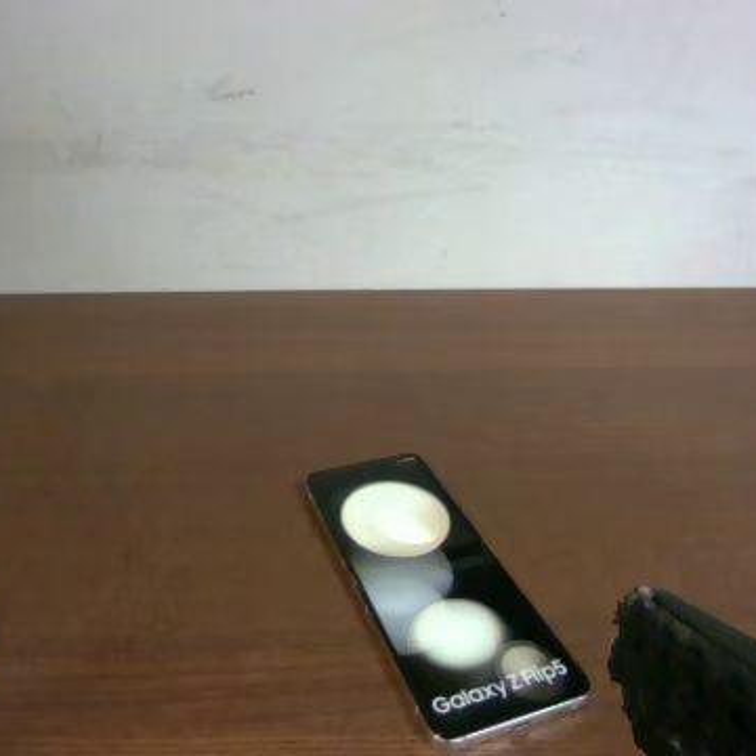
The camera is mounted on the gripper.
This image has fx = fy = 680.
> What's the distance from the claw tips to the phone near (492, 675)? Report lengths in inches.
8.4 inches
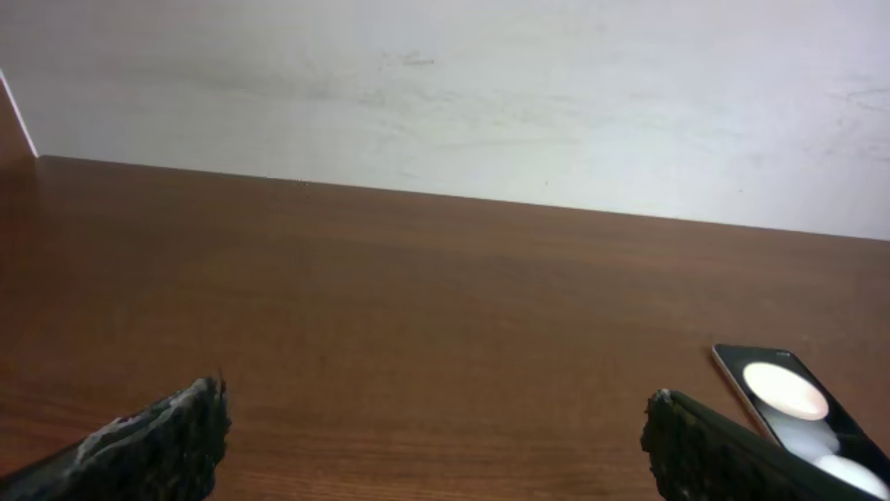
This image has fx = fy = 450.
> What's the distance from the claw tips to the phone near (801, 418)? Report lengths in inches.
14.0 inches
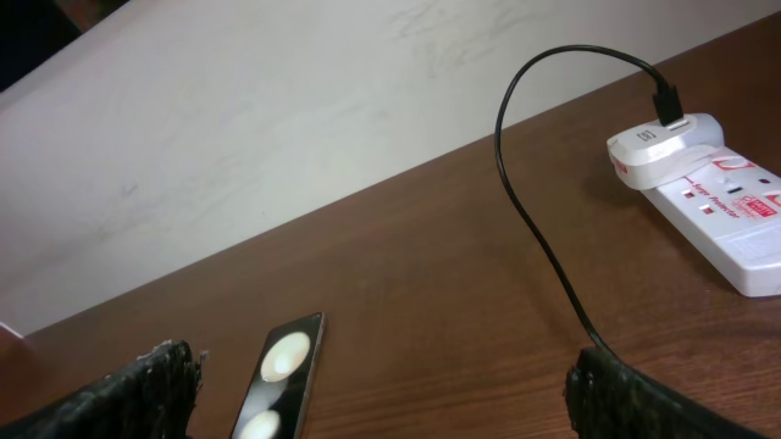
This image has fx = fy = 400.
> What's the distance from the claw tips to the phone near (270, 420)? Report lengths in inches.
11.2 inches
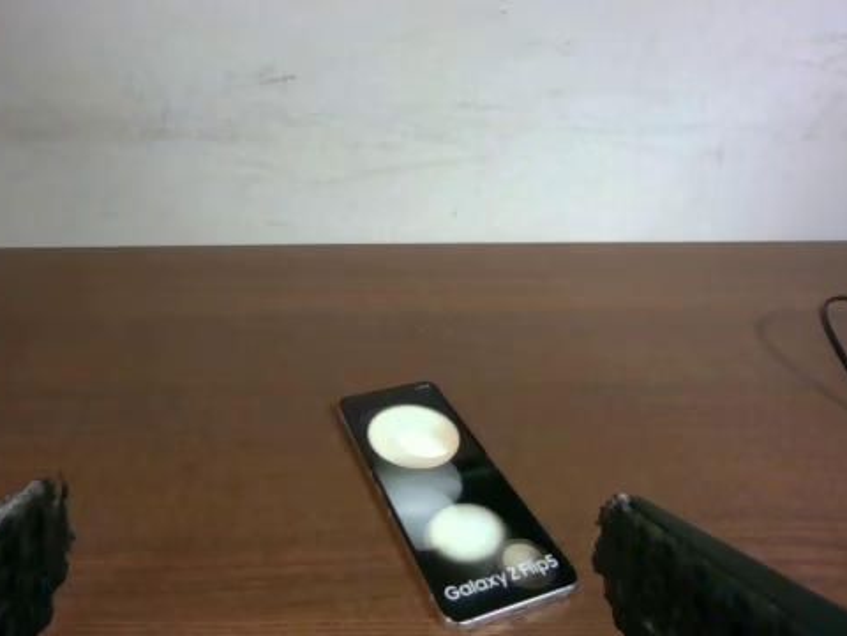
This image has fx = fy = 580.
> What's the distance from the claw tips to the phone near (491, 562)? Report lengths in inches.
8.4 inches
